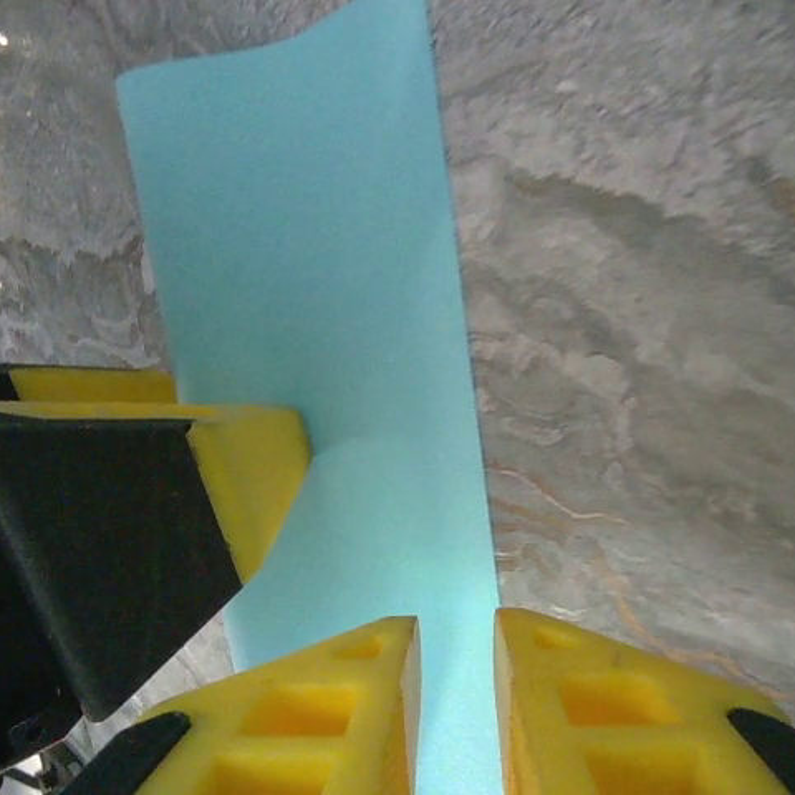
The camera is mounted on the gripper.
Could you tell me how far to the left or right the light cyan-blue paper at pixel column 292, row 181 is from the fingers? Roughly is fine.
4 cm left

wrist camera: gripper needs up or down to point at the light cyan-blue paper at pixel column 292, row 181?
up

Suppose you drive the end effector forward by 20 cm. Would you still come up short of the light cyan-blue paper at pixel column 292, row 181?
nope

